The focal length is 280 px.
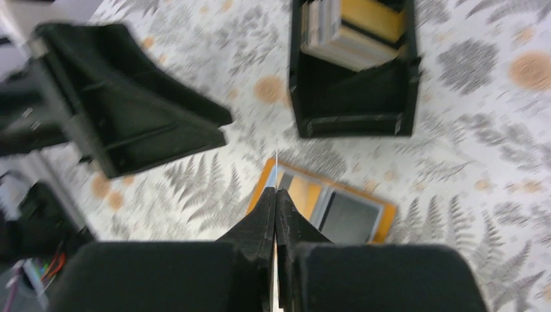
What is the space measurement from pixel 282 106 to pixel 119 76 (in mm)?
213

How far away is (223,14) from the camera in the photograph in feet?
1.362

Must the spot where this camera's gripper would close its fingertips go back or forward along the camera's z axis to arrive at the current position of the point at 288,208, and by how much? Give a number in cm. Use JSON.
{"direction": "back", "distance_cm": 4.1}

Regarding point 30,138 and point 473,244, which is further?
point 473,244

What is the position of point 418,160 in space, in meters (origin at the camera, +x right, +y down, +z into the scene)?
(0.153, 0.002, 0.305)

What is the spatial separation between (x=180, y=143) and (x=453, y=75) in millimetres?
296

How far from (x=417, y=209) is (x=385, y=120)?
0.103m

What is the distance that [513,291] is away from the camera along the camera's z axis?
263 millimetres

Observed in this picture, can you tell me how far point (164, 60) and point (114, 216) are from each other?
9.89 inches

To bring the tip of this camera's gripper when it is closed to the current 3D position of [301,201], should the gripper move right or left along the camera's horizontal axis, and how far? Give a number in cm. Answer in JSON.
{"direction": "right", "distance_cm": 2.8}

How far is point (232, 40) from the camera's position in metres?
0.402

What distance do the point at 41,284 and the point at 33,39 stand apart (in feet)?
1.465

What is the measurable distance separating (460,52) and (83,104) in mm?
362

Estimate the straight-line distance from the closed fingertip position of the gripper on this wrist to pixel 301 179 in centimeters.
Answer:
18.8

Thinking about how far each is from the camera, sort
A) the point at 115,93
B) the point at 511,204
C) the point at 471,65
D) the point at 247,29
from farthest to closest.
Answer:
1. the point at 247,29
2. the point at 471,65
3. the point at 511,204
4. the point at 115,93

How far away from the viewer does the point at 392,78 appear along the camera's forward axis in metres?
0.323

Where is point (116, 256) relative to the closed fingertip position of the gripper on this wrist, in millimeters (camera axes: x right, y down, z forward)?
(-19, -7, -116)

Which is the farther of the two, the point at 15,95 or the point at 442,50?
the point at 442,50

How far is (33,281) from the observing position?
44.5cm

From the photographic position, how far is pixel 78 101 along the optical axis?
171 millimetres

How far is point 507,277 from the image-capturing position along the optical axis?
0.875ft

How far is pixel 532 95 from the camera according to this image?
28.3 centimetres

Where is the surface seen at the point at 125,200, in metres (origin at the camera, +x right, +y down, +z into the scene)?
(-0.229, 0.062, 0.418)

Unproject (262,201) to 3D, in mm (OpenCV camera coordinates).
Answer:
(-6, 18, 118)

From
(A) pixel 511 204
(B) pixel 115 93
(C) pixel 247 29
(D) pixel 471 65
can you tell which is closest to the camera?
(B) pixel 115 93

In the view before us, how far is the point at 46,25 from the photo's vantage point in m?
0.156

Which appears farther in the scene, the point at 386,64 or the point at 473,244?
the point at 386,64
